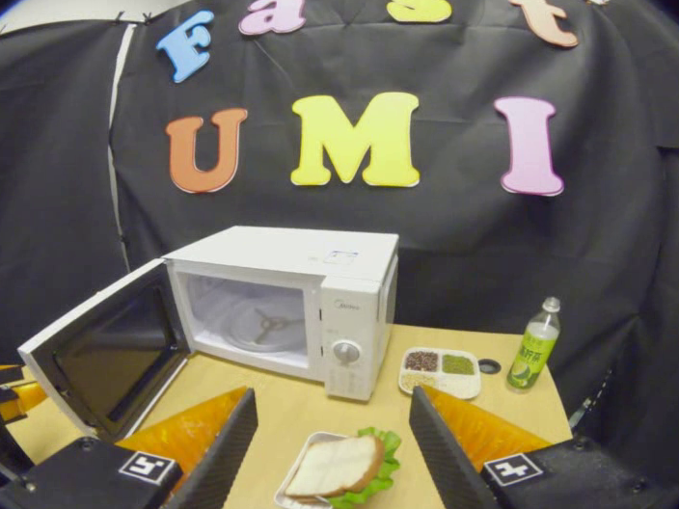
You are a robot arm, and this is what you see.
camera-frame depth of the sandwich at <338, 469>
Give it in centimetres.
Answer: 24.4
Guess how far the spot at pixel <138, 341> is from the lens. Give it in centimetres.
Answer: 46.3
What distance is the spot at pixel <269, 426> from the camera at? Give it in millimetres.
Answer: 410
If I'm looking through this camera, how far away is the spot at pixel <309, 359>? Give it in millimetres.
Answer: 498
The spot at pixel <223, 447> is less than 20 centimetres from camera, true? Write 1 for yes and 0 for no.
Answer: 1
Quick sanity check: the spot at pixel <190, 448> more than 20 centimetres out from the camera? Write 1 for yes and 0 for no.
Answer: 0
